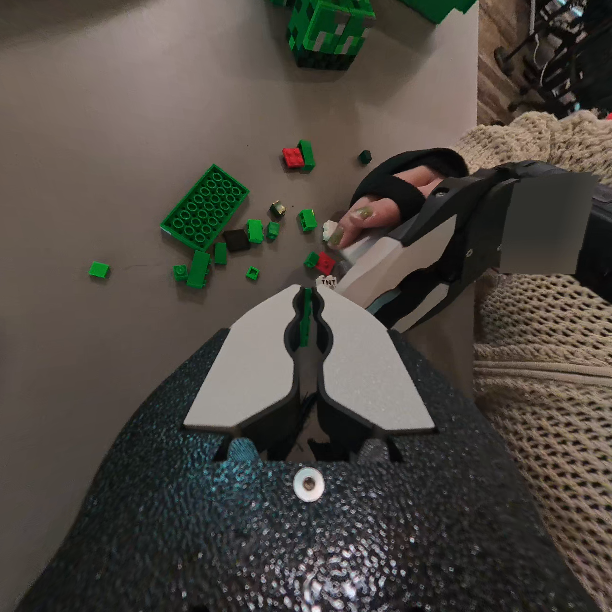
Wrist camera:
<question>Report the depth value at the spot at pixel column 168, row 109.</question>
<answer>19.1cm.</answer>
<question>Report the depth value at the spot at pixel column 555, row 299.</question>
<answer>25.3cm.</answer>
<question>Report the depth value at the spot at pixel column 100, row 454.</question>
<answer>14.2cm.</answer>
<question>Report the depth value at the spot at pixel column 257, row 319.</question>
<answer>10.0cm.</answer>
<question>Report the depth value at the spot at pixel column 591, row 83.</question>
<answer>173.2cm.</answer>
<question>Report the depth value at the spot at pixel column 330, row 392.</question>
<answer>7.2cm.</answer>
